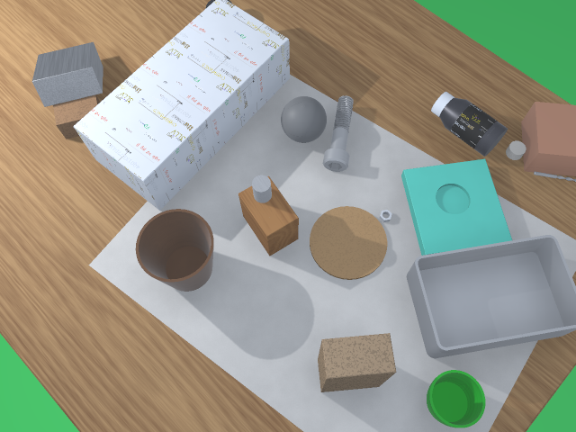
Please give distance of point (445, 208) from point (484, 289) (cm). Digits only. 10.2
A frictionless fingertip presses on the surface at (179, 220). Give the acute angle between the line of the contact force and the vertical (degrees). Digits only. 81
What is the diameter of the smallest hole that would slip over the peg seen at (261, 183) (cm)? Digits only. 2.0
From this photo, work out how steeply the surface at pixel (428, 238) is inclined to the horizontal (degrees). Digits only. 0
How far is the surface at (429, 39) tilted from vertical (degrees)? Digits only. 90
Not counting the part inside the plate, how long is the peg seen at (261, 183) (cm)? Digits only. 2.7
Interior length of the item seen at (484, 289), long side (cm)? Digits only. 15.0
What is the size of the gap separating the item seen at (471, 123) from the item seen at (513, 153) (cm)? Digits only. 1.2
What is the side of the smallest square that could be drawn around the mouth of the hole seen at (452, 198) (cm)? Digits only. 4.0
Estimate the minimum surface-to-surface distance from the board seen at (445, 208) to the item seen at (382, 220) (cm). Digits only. 2.4
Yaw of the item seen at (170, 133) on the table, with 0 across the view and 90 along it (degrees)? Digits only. 51
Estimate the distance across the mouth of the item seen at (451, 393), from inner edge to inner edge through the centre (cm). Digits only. 4.8
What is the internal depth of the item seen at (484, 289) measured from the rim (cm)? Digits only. 4.5
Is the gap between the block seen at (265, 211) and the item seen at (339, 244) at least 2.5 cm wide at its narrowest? No.
